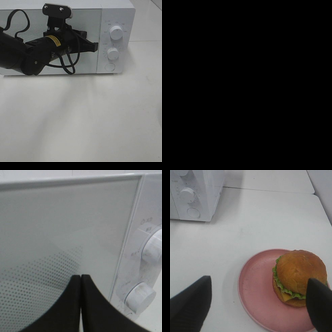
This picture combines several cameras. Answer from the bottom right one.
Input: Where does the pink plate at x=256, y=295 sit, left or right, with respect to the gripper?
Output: Looks like left.
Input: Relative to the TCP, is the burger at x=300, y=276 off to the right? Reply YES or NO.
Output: YES
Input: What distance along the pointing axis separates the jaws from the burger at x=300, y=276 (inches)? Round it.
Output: Around 6in to go.
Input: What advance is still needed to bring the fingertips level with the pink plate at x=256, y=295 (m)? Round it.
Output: 0.20m in the pointing direction.
